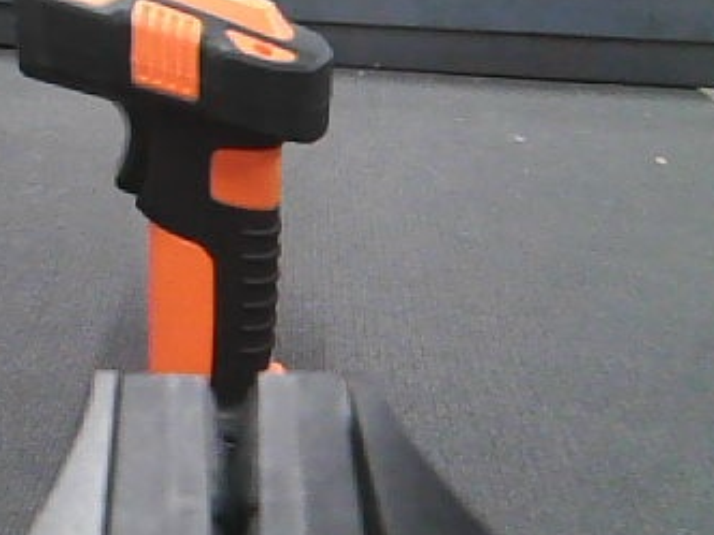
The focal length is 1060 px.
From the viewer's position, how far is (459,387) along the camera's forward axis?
18.25 inches

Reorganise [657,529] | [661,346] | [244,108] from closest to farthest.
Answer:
1. [244,108]
2. [657,529]
3. [661,346]

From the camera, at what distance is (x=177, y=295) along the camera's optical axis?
0.360m

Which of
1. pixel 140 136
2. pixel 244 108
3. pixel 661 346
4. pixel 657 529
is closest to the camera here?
pixel 244 108

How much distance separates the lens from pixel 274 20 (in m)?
0.329

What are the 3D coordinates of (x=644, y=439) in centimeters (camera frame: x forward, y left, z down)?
(44.3, -11.0, 6.6)

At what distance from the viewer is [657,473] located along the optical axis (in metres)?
0.422

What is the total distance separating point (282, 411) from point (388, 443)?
0.036ft

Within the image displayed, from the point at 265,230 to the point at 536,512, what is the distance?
0.456 ft

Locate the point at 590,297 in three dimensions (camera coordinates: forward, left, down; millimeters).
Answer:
(555, -115, 14)

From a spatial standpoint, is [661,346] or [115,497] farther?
[661,346]

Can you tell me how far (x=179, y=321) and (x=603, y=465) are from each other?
0.171 meters

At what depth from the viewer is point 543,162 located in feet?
2.427

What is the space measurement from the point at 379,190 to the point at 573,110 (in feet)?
0.850

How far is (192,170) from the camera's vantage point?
33.9 centimetres

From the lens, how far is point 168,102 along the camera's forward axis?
1.033 feet

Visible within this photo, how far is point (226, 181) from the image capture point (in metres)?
0.341

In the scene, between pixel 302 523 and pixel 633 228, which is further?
pixel 633 228

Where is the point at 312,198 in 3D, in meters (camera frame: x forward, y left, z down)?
(0.647, 0.026, -0.041)

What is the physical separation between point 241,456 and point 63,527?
1.8cm

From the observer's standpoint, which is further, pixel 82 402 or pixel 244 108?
pixel 82 402

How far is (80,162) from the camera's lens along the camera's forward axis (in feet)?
2.209
